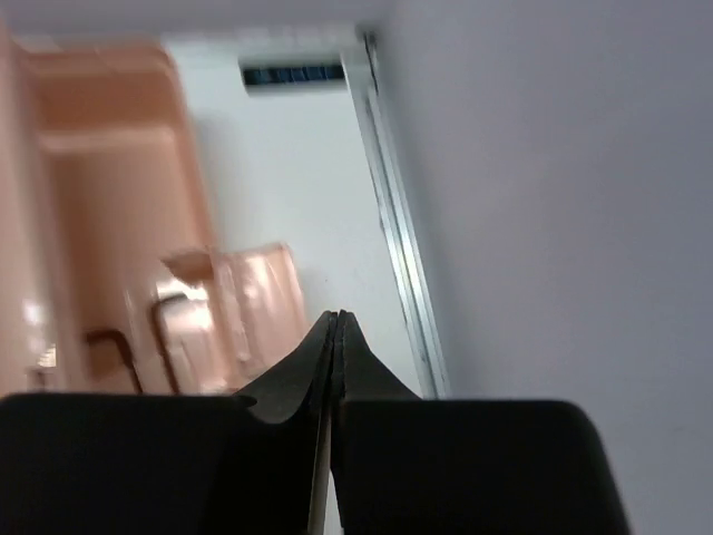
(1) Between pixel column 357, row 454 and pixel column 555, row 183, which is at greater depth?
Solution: Pixel column 555, row 183, it's more distant.
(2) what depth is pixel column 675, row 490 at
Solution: It's roughly 25 cm from the lens.
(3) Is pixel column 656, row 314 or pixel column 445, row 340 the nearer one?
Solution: Should be pixel column 656, row 314.
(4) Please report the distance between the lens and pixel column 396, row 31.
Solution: Pixel column 396, row 31 sits about 46 cm away.
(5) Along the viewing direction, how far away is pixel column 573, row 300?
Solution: 30 cm from the camera.
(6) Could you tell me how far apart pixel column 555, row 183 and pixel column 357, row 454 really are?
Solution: Roughly 30 cm.
